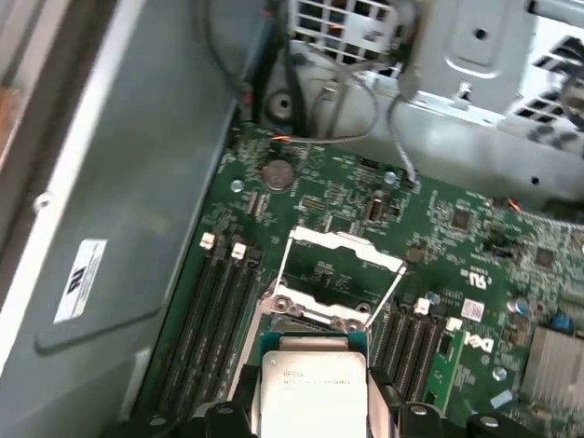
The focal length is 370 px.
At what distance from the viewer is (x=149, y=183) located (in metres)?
0.16

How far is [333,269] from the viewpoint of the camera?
237 millimetres

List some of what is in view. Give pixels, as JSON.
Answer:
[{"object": "cpu cover", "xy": [346, 245]}]

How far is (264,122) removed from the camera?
26.6cm

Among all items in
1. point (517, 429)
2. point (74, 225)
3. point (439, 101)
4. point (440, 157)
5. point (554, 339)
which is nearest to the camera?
point (517, 429)

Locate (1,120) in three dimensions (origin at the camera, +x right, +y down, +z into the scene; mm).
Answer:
(-74, -25, 93)

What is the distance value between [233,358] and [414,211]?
150 mm

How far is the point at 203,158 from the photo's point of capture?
0.22m

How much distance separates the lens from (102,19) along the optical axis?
97 mm

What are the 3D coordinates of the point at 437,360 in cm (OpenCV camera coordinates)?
(8.8, 8.5, 22.0)

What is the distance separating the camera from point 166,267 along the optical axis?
0.713ft

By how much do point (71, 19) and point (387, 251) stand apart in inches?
7.84

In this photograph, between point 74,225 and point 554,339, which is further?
point 554,339

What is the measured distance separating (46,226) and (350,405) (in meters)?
0.12

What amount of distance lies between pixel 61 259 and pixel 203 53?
0.11 meters

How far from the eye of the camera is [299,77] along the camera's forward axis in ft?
0.89

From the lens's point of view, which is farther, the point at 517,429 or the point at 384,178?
the point at 384,178

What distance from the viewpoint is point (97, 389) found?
17.7cm
